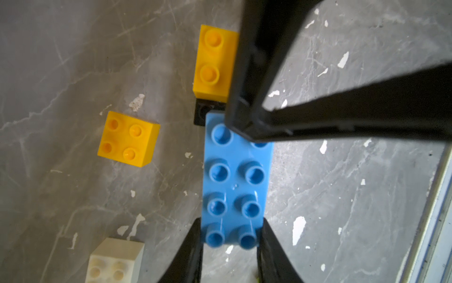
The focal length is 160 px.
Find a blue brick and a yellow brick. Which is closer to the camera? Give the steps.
Blue brick: pixel (237, 160), depth ≈ 7.4 cm
Yellow brick: pixel (129, 136), depth ≈ 11.3 cm
Compare the depths: 7.4 < 11.3
Closer to the camera: blue brick
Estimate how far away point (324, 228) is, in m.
0.153
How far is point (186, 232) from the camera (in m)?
0.140
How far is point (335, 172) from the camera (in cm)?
15.2
